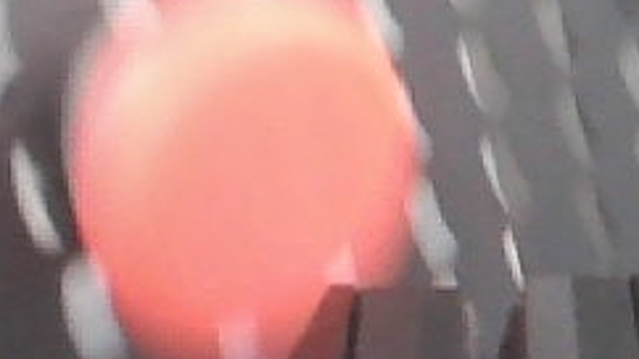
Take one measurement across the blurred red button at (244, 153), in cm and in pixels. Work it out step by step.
Physical span ≈ 4.1 cm
Edges: (99, 273), (382, 40)
Apparent span = √((382 − 99)² + (273 − 40)²) = 367 px
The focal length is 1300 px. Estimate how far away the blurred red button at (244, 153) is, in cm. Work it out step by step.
Distance from the camera = focal length × physical span / apparent span = 1300 × 4.1 / 367 = 14.5 cm
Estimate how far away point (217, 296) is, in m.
0.139
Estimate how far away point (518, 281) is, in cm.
19.9
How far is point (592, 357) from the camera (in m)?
0.095
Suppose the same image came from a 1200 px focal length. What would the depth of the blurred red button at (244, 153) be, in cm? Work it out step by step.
Distance from the camera = focal length × physical span / apparent span = 1200 × 4.1 / 367 = 13.4 cm
